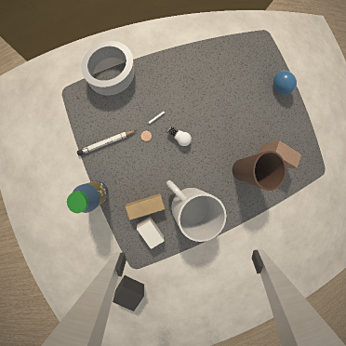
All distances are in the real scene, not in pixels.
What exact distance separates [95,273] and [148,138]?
30.7 cm

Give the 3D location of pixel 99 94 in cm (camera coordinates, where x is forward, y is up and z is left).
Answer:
(39.6, 15.8, 15.2)

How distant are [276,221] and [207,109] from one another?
30.2 cm

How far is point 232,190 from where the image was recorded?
43.2 centimetres

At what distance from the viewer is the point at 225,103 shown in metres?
0.425

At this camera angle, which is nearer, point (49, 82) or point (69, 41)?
point (49, 82)

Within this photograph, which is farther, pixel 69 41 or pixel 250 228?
pixel 69 41

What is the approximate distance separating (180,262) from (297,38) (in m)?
0.661

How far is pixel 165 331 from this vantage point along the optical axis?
0.427 metres

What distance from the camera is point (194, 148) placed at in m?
0.420

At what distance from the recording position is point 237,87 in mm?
427

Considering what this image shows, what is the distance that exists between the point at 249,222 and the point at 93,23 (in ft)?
2.609

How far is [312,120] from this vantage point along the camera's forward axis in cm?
45.3

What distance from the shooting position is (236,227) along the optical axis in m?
0.436

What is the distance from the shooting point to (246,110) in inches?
16.96

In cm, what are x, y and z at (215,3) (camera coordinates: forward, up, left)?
(64.9, 67.1, -16.6)
